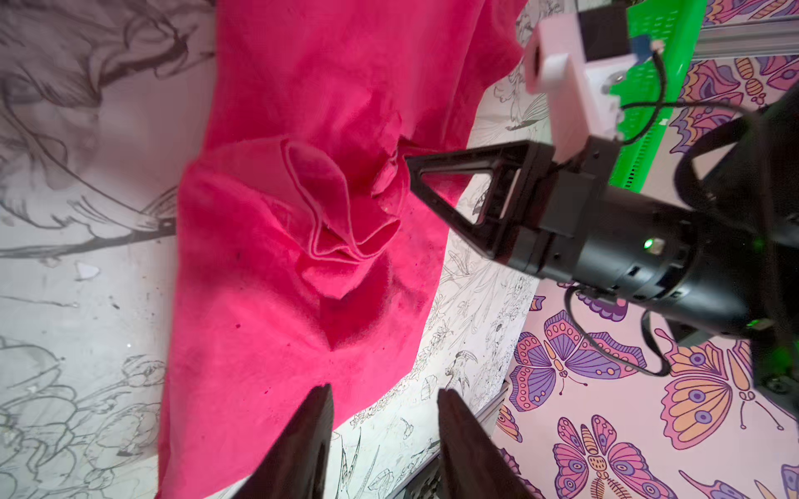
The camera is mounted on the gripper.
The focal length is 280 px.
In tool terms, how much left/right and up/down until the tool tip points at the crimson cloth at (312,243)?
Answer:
3.4 cm left, 3.1 cm up
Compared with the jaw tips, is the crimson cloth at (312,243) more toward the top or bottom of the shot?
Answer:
top
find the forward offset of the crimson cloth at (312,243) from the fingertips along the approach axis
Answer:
5.1 cm
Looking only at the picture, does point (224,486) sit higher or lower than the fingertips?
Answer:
lower
